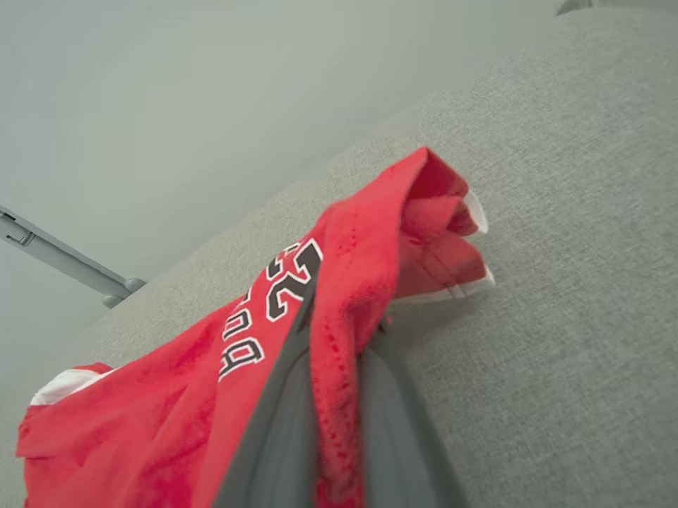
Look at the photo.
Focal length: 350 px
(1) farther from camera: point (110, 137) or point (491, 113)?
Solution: Point (110, 137)
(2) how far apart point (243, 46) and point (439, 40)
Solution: About 10.6 in
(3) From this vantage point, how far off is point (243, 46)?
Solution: About 17.9 in
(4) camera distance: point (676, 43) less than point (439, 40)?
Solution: Yes
